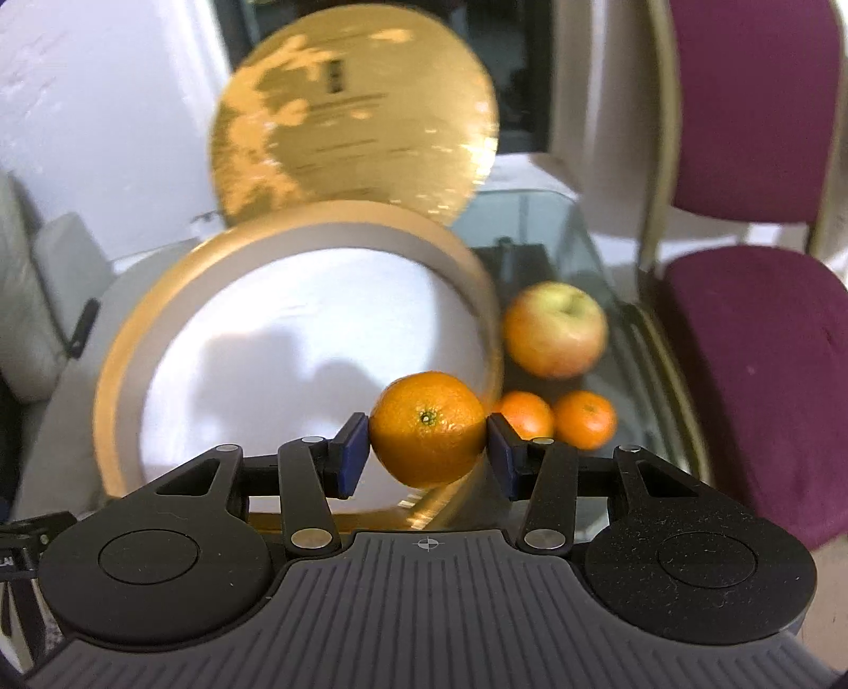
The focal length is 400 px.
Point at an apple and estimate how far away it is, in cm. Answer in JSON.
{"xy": [555, 326], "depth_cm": 28.1}
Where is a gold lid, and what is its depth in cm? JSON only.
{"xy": [358, 101], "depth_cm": 40.6}
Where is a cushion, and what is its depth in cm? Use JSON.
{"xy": [755, 321], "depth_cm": 33.2}
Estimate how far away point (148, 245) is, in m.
0.568
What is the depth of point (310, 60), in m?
0.393
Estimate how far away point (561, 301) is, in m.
0.298
